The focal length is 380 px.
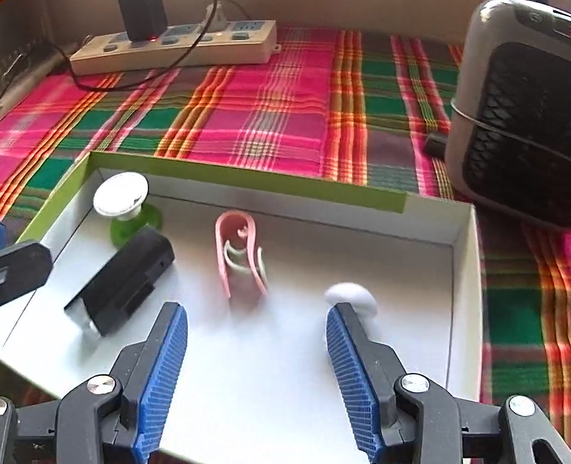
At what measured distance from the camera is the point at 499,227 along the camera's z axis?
21.3 centimetres

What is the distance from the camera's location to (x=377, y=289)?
0.191 meters

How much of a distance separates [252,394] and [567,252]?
0.707 ft

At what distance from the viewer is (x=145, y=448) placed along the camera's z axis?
66 millimetres

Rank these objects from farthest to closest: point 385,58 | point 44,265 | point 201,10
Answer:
point 201,10
point 385,58
point 44,265

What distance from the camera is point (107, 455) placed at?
0.061m

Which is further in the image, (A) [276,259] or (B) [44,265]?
(A) [276,259]

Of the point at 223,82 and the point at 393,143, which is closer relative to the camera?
the point at 393,143

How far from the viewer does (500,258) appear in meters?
0.199

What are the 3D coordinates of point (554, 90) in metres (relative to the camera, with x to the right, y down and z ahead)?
(0.140, -0.070, 0.145)

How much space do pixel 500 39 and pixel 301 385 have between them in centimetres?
19.5

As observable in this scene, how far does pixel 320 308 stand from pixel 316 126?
157 mm

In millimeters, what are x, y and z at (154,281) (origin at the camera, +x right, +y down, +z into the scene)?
(-72, 28, 197)

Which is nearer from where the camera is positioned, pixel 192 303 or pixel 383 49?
pixel 192 303

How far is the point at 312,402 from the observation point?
156 millimetres

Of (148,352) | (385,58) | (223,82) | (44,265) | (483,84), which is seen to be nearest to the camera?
(148,352)

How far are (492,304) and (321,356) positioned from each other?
0.099 meters

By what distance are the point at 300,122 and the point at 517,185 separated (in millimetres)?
171

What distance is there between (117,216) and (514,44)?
229 millimetres

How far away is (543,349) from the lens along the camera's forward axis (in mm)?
161

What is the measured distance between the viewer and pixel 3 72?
0.394 m

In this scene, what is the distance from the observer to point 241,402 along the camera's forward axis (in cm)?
15.6

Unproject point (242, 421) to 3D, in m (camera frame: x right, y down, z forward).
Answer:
(-0.017, 0.084, 0.151)
